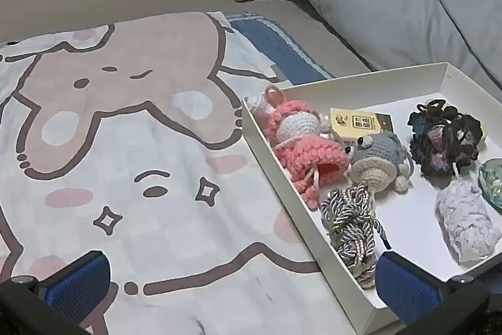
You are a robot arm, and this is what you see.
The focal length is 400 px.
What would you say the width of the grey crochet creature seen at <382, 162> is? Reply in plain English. 5.6 cm
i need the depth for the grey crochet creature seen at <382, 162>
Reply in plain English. Approximately 36.0 cm.
